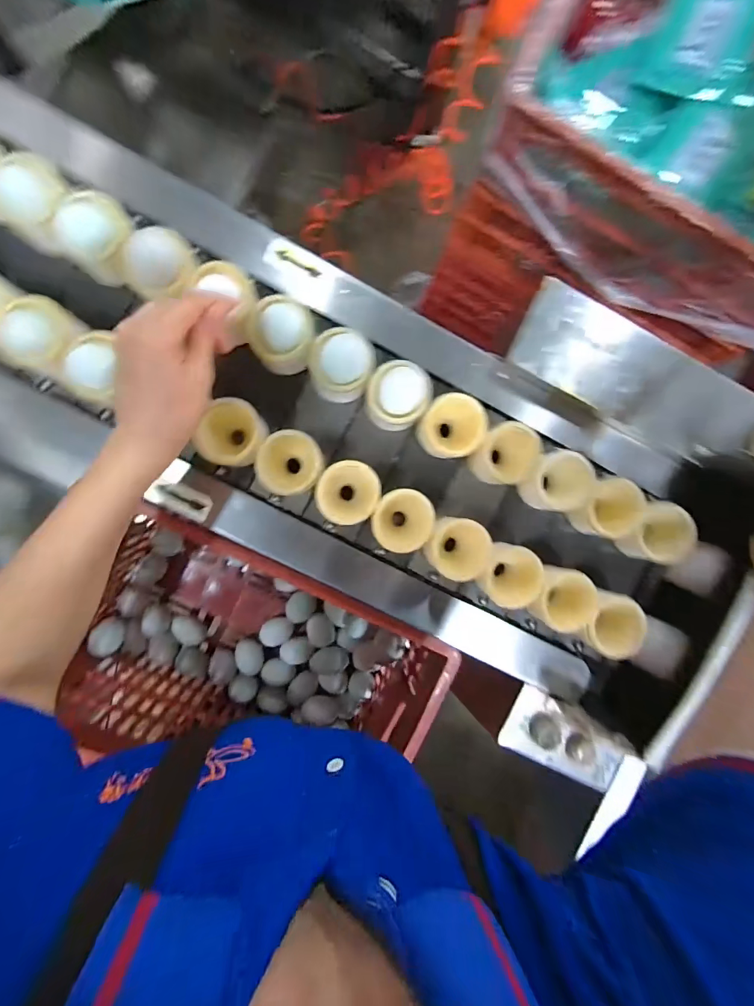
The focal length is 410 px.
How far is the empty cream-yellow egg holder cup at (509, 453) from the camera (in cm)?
43.1
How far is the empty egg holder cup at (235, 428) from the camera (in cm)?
40.2
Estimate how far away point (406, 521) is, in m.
0.395
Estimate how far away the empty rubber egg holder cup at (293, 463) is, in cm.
40.9
